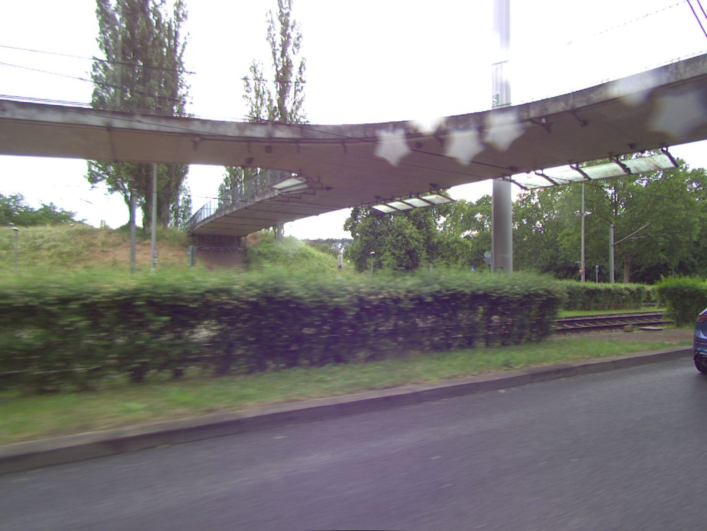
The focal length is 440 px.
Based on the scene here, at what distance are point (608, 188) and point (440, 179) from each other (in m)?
41.5

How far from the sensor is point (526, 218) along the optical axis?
63.6 metres

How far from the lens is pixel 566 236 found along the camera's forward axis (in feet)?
166

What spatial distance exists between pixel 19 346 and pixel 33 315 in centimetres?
36

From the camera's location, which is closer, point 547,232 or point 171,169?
point 171,169

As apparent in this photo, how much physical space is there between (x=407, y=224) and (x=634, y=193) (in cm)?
2239

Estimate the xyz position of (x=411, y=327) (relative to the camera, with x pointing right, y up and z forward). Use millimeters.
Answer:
(1055, -1081, 7844)

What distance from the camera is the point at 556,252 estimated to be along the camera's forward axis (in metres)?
61.0

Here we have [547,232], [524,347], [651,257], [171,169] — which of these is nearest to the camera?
[524,347]

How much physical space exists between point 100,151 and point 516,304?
38.9 feet

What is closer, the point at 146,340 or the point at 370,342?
the point at 146,340

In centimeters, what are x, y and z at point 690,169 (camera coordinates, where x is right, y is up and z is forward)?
(3355, 914, 4284)

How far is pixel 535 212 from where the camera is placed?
63.1m

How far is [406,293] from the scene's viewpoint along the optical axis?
7494mm

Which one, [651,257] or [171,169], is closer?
[171,169]

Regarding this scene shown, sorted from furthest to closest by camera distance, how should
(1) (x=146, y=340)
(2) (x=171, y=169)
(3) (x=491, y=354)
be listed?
1. (2) (x=171, y=169)
2. (3) (x=491, y=354)
3. (1) (x=146, y=340)

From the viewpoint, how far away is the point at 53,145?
11827mm

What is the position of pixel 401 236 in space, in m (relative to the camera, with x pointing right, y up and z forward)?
(4.69, 2.65, 42.11)

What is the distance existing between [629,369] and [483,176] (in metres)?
11.8

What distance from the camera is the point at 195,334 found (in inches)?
243

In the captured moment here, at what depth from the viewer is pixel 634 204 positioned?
4327cm

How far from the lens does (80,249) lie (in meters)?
35.8

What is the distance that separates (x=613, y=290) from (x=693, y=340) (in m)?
16.5
